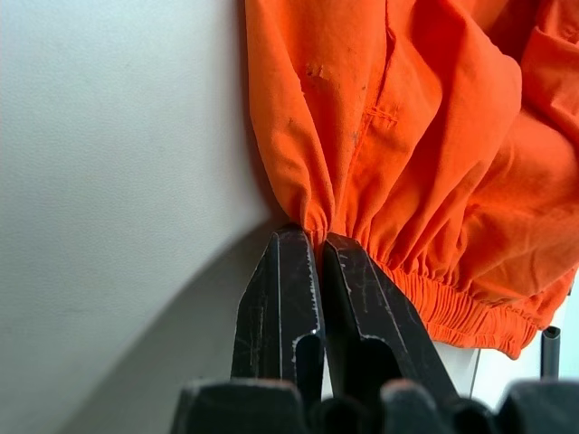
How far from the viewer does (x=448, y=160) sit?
0.350 ft

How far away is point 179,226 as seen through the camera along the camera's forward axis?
84mm

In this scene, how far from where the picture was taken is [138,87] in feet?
0.243

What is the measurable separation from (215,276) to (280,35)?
6.0 cm

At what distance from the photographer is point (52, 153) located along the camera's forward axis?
0.065 meters

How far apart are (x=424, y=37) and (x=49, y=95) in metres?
0.100

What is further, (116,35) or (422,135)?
(422,135)

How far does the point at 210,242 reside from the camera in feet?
0.297

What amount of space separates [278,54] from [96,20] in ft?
0.119

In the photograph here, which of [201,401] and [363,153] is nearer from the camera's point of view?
[201,401]

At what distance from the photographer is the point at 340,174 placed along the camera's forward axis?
9.1 centimetres

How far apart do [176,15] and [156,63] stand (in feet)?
0.040

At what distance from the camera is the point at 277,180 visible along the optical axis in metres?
0.084

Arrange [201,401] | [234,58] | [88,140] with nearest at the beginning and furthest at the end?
[201,401], [88,140], [234,58]

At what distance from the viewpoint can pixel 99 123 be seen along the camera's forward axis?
70 mm

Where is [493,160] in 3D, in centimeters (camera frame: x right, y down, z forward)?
(7.1, -1.9, 12.4)

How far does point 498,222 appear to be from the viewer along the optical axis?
0.423 ft

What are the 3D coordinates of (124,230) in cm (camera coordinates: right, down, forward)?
(-3.5, 0.3, 7.6)

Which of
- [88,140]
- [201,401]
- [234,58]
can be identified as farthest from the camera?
[234,58]

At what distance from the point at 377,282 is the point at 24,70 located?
0.244ft

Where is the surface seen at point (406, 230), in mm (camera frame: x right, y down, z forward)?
(37, 5, 112)

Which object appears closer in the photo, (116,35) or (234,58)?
(116,35)

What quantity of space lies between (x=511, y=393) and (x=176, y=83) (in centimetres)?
8.4
